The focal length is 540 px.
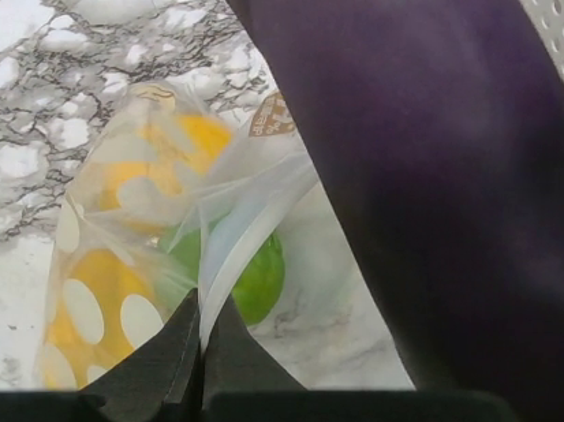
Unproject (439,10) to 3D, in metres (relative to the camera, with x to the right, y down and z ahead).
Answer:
(0.019, -0.025, 0.070)

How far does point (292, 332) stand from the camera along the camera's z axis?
13.20 inches

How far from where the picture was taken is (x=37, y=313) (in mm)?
348

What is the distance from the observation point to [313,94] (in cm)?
7.4

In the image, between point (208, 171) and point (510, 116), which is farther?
point (208, 171)

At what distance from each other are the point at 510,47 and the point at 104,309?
256 mm

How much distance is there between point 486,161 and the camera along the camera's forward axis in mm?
72

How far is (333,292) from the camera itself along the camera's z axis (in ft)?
1.104

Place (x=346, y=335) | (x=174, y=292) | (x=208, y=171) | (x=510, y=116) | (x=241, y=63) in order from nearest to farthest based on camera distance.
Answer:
(x=510, y=116) < (x=174, y=292) < (x=208, y=171) < (x=346, y=335) < (x=241, y=63)

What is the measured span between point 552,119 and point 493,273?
0.070 feet

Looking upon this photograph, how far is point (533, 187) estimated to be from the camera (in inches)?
2.86

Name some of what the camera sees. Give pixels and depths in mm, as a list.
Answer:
- zip-top bag (152,209): 291 mm

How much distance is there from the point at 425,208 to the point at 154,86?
316 millimetres

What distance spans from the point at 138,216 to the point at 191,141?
60 mm

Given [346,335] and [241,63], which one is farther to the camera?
[241,63]

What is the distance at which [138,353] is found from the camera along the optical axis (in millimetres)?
93

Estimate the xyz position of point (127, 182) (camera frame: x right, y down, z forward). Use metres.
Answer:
(-0.089, -0.017, 0.304)

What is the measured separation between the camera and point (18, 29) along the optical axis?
14.71 inches
